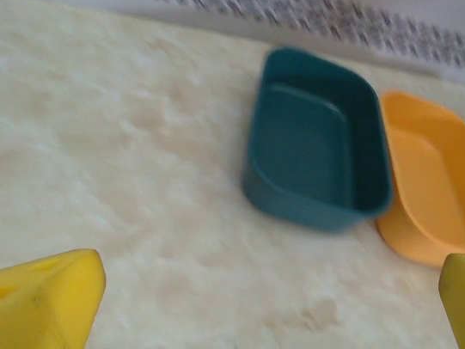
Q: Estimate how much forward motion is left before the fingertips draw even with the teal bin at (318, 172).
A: It's 29.8 cm.
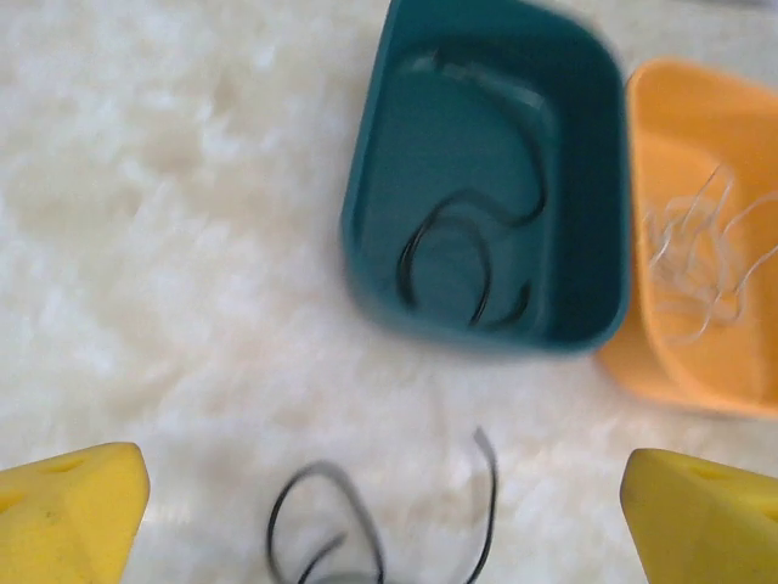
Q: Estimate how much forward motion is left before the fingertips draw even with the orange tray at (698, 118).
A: It's 32.7 cm.
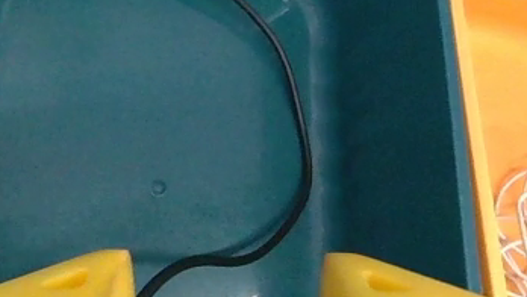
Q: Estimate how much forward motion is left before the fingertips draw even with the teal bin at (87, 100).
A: It's 11.4 cm.
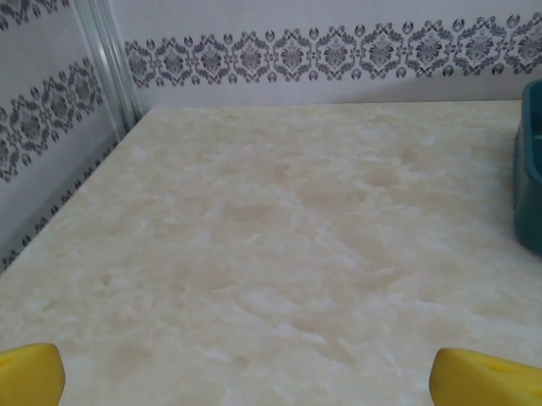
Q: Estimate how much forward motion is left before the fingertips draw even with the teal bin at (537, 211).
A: It's 18.1 cm.
